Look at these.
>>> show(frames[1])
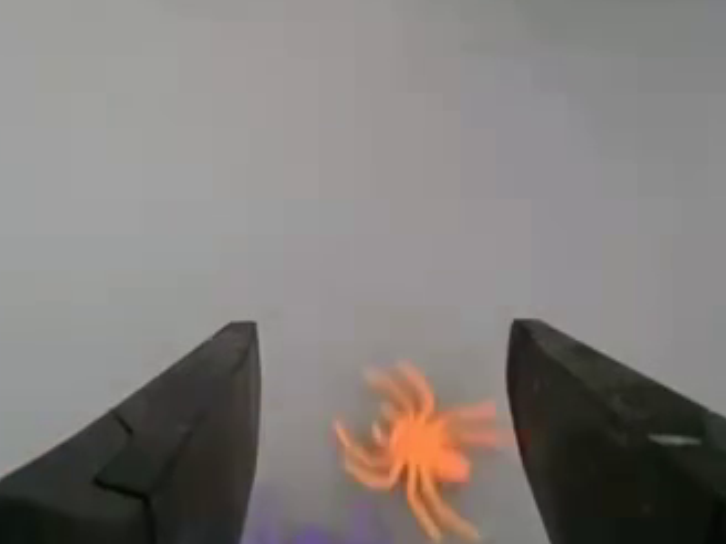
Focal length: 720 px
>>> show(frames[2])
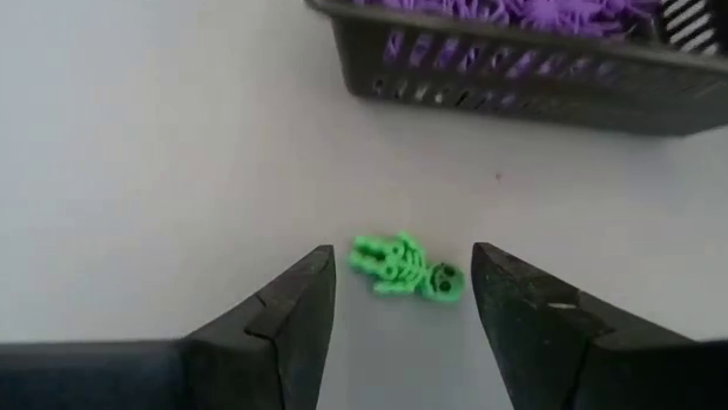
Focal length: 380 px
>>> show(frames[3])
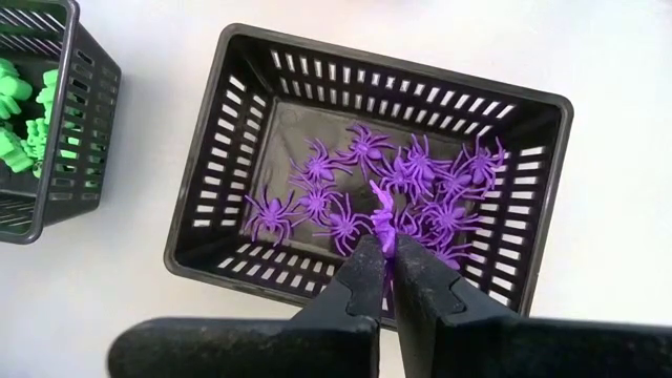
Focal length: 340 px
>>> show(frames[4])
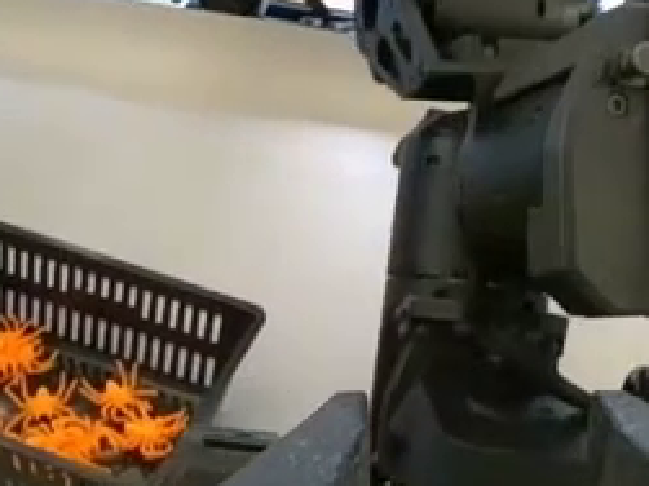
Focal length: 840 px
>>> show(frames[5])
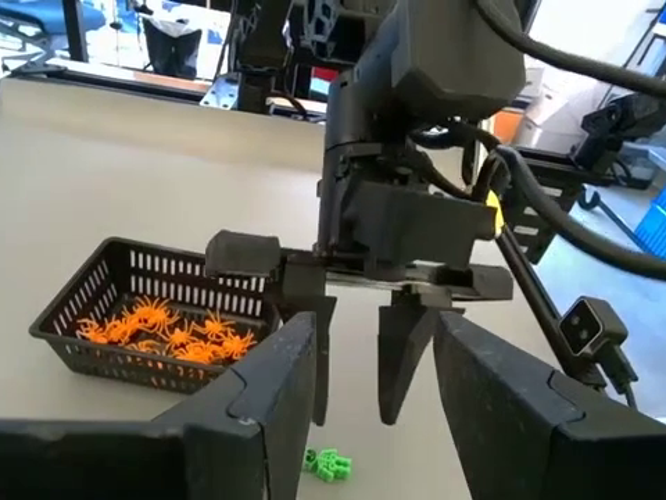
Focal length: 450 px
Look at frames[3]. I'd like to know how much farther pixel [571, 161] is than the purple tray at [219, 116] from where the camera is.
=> 4.0 cm.
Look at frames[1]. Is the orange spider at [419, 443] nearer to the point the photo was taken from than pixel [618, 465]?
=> No.
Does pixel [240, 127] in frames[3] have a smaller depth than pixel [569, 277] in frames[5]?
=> Yes.
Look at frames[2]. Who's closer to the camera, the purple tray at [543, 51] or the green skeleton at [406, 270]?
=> The purple tray.
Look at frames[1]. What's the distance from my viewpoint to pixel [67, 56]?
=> 17.7 cm.
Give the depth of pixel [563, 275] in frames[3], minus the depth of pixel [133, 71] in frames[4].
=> -46.5 cm.
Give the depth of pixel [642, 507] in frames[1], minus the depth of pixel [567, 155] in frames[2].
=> -6.8 cm.
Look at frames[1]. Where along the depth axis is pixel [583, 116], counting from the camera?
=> 18.2 cm.
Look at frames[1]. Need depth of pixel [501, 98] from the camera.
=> 18.2 cm.
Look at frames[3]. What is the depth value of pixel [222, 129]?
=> 15.5 cm.
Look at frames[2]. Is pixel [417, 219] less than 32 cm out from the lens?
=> Yes.
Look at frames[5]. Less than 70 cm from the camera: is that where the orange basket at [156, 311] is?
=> Yes.
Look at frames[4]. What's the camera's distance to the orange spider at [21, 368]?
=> 37.2 cm.
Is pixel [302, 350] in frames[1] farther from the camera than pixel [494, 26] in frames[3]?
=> No.
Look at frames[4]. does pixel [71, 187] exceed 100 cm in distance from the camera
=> No.
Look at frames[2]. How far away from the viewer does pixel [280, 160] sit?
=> 12.9 cm.
